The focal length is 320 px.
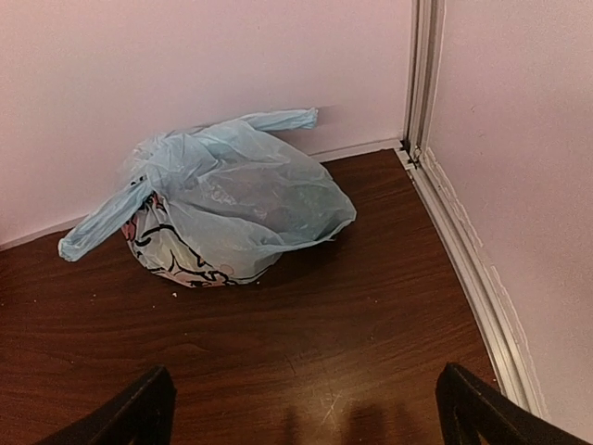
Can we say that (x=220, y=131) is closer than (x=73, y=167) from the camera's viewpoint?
Yes

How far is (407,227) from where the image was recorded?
36.7 centimetres

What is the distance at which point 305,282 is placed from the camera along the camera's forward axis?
1.128 feet

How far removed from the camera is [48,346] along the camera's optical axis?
323 millimetres

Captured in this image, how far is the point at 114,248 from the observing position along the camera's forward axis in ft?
1.341

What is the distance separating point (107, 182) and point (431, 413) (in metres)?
0.527

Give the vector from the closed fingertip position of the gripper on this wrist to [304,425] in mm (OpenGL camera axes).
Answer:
(1, -138, -161)

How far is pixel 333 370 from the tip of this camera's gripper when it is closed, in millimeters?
213

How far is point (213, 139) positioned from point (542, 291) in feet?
1.214

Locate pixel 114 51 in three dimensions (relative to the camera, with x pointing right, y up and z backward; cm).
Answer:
(-22.1, 20.0, -28.9)

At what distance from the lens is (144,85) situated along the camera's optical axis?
1.094 ft

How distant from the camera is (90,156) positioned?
0.389 m

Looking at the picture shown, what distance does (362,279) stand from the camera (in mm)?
337

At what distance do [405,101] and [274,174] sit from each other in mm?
245

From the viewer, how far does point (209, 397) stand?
278 millimetres

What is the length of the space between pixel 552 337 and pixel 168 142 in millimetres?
439

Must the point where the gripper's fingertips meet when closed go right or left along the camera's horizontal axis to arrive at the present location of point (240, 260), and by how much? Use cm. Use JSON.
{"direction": "left", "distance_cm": 5.9}

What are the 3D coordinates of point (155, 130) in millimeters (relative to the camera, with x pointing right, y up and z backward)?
(-199, 123, -387)

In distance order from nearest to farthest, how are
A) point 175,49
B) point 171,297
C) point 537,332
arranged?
point 537,332, point 175,49, point 171,297

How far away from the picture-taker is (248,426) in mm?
257

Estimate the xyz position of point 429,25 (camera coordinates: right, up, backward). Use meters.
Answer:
(0.157, 0.238, -0.311)

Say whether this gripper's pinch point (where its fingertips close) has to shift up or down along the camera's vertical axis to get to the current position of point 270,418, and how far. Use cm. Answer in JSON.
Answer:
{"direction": "down", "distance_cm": 13.6}

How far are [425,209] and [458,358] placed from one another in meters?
0.188

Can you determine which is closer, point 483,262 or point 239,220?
point 239,220

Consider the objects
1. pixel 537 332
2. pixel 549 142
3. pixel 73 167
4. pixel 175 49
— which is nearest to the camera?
pixel 549 142

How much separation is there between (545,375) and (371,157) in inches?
14.39

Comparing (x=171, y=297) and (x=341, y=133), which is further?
(x=341, y=133)
